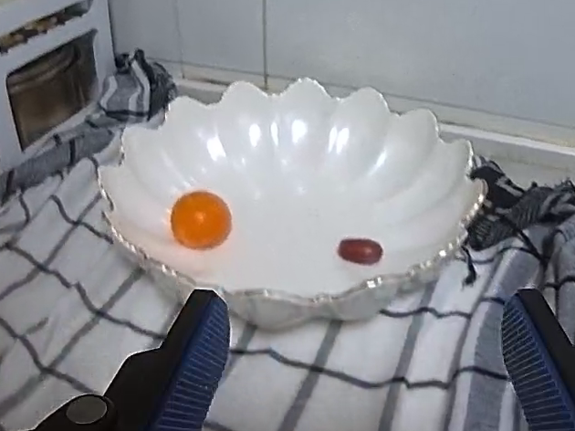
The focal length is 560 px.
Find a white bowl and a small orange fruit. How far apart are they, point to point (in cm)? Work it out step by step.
White bowl: pixel (308, 167), depth ≈ 51.2 cm
Small orange fruit: pixel (197, 217), depth ≈ 39.9 cm
Difference across the image ≈ 7.9 cm
Depth difference = 51.2 - 39.9 = 11.3 cm
Distance = √(difference across the image² + depth difference²) = √(7.9² + 11.3²) = 13.8 cm
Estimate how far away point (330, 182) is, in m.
0.502
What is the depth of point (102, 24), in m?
0.560
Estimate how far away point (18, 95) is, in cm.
48.0
